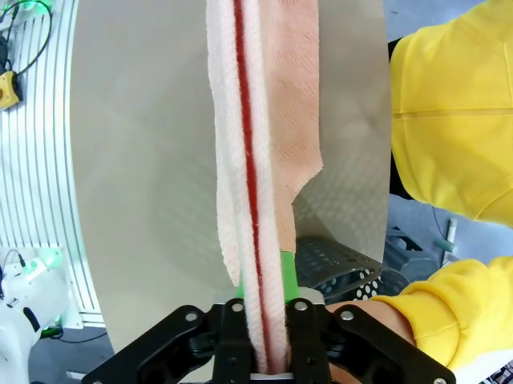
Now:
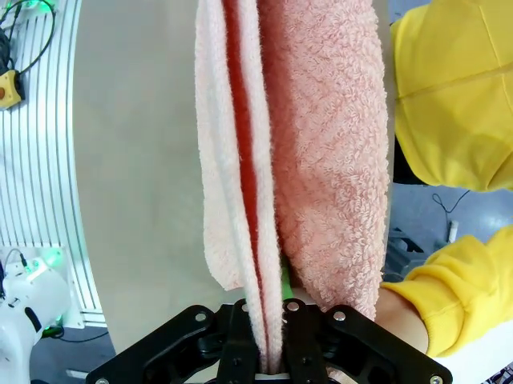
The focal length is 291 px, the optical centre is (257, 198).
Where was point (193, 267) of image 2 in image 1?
[191, 266]
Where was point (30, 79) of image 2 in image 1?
[28, 80]
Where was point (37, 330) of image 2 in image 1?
[35, 331]
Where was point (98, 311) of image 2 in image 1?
[97, 311]
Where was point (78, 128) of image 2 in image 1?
[75, 128]
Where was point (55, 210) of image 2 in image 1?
[53, 210]
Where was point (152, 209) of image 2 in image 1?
[150, 208]
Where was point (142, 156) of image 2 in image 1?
[139, 155]
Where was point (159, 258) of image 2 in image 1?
[158, 257]
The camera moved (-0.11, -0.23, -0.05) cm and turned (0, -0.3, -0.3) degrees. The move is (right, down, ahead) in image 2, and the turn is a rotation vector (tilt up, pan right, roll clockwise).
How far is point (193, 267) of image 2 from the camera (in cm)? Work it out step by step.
Same point in image 1: (191, 266)
Lens distortion: small
With the camera's turn undone = (191, 266) rotated by (0, 0.3, 0.3) degrees = (192, 266)
Parallax in x = 192 - 193 = -1 px, too small to triangulate
Estimated depth ≈ 51.6 cm
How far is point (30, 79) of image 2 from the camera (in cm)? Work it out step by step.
Same point in image 1: (28, 80)
Lens distortion: too large to triangulate
Estimated depth ≈ 51.0 cm
